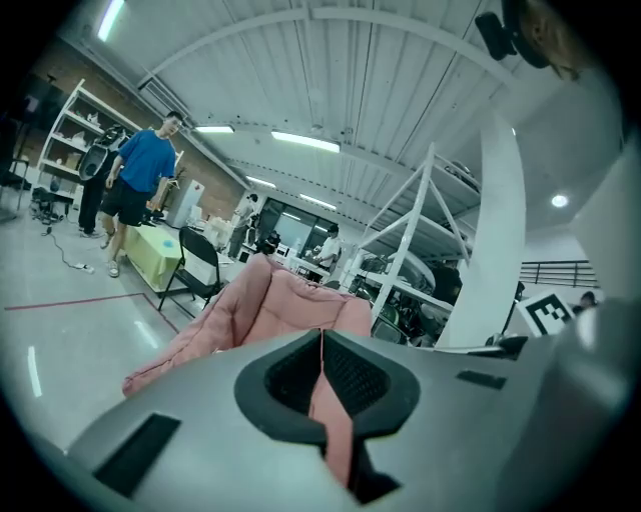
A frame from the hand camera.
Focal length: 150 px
Tell me the distance between pixel [228, 177] and pixel [290, 138]. In m, please. Answer: 3.75 meters.
Depth estimate for pixel [284, 202], please. In m, please. Answer: 4.97 meters.
Tell me the distance from the camera to pixel [418, 204]. In m, please. Answer: 0.77 meters.
Which one is more distant from the lens: pixel [193, 206] or pixel [290, 138]? Answer: Pixel [193, 206].
Give me the depth of pixel [228, 177]. In m, please. Answer: 4.55 meters.
